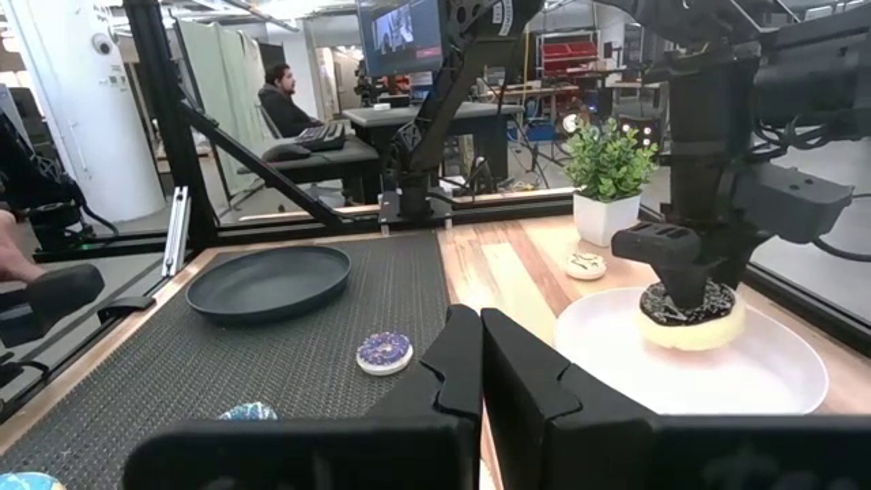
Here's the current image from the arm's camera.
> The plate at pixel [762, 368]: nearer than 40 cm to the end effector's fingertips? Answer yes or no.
Yes.
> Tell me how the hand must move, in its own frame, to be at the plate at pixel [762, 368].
Right: 24.1 cm, down: 15.0 cm, forward: 19.2 cm.
